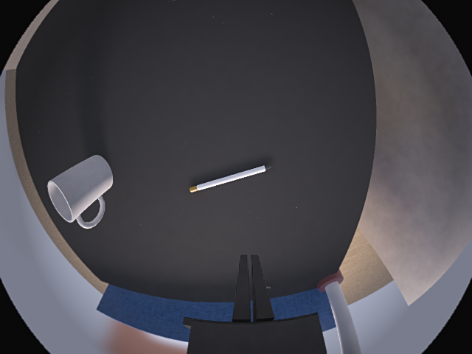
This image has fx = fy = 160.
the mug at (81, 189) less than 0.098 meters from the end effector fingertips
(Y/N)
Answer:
N
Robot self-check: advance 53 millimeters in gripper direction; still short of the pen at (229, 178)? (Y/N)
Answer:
Y
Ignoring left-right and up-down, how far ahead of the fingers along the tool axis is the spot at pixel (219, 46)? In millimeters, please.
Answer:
115 millimeters.
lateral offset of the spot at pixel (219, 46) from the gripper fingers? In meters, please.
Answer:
I'd say 0.034 meters to the left.
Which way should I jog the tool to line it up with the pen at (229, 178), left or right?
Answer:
The pen at (229, 178)? left.
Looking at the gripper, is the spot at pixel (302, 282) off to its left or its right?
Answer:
Pretty sure it's right.
